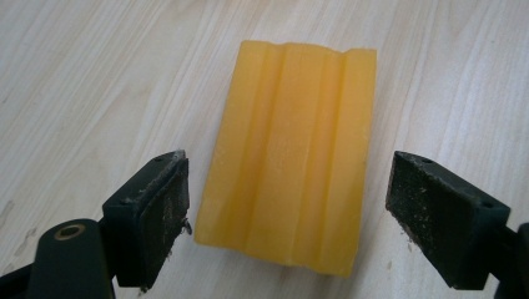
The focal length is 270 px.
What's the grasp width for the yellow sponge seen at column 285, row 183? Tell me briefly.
About 2.7 inches across.
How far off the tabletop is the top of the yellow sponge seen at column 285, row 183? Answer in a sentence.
Its top is 1.3 inches up.
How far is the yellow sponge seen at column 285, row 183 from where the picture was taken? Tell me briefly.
4.7 inches from the camera.
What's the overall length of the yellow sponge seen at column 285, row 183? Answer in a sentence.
My estimate is 4.1 inches.
